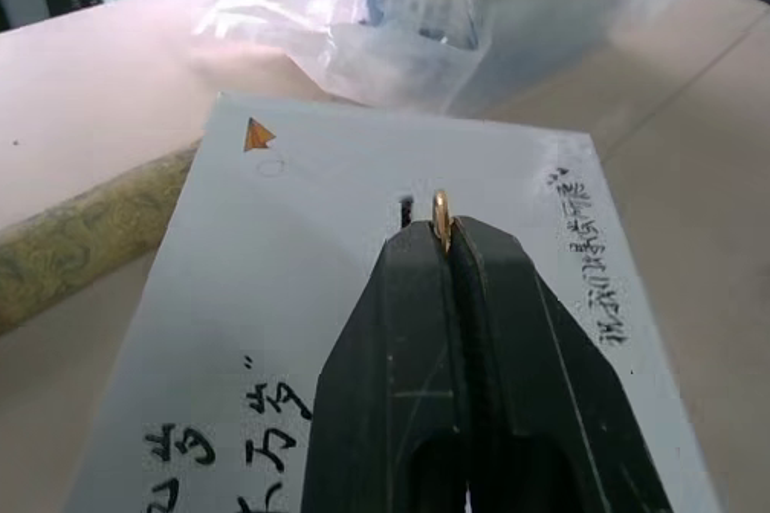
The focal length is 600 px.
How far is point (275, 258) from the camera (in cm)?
13.8
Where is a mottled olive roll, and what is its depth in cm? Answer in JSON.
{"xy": [22, 272], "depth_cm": 25.5}
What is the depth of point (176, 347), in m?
0.114
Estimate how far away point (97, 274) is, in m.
0.283
